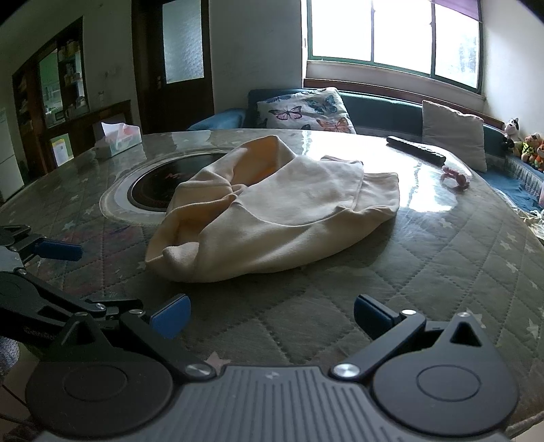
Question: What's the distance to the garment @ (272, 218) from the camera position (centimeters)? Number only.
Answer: 23.0

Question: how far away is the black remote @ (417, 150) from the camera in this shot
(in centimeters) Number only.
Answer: 50.6

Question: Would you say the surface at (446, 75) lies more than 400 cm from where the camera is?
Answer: No

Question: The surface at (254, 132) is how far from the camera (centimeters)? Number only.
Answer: 62.8

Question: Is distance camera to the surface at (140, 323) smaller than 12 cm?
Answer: Yes

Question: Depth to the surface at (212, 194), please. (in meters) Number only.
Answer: 0.270

